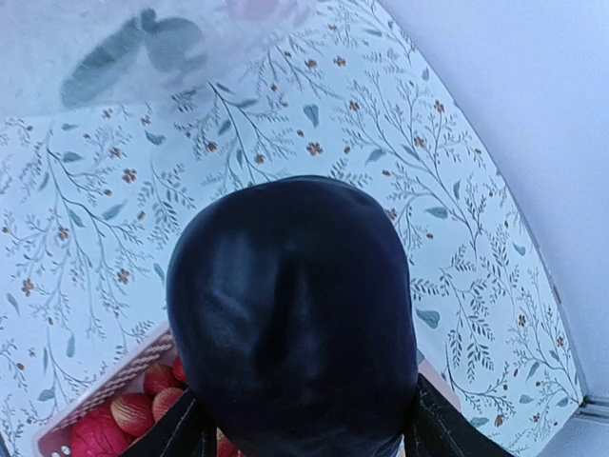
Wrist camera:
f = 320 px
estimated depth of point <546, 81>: 278 mm
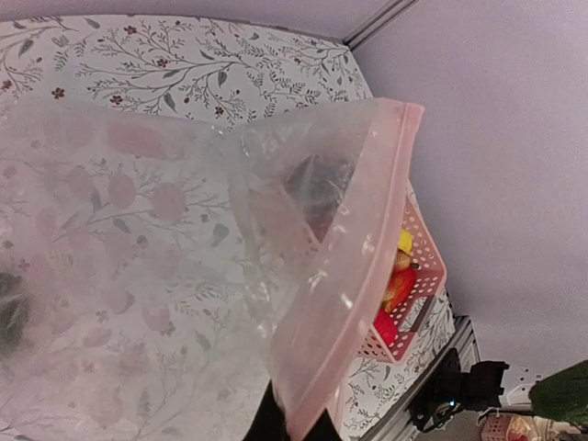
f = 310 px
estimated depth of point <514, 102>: 475 mm
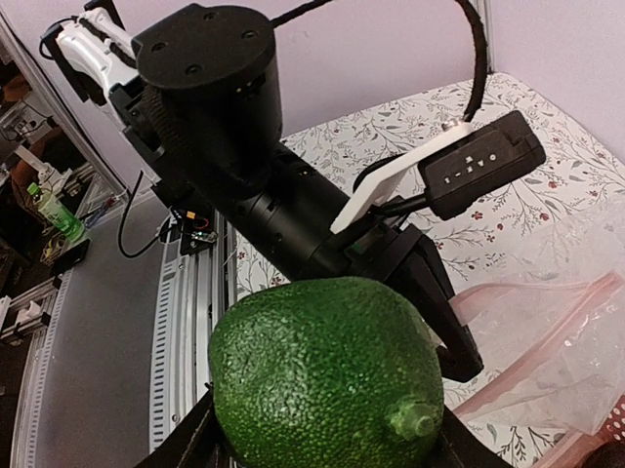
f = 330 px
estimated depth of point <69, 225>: 764 mm
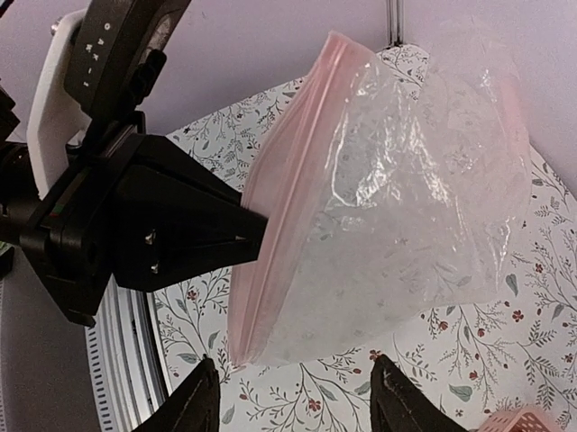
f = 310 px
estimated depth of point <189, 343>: 393 mm
